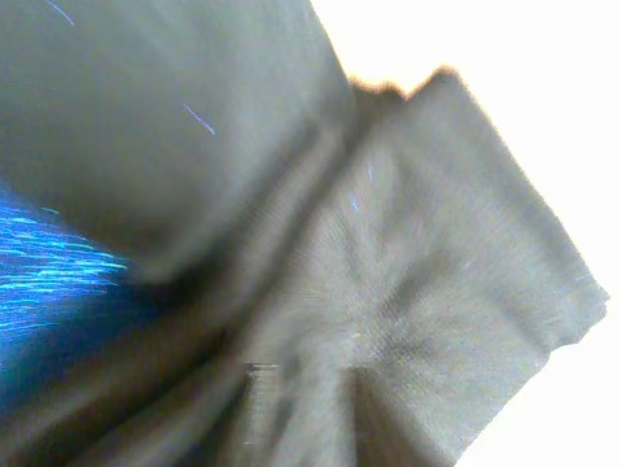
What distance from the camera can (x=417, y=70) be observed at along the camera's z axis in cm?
22.9

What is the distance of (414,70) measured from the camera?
0.23 m

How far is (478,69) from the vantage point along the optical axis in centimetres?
24.3

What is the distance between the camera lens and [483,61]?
244 mm

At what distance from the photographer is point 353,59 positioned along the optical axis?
216 millimetres
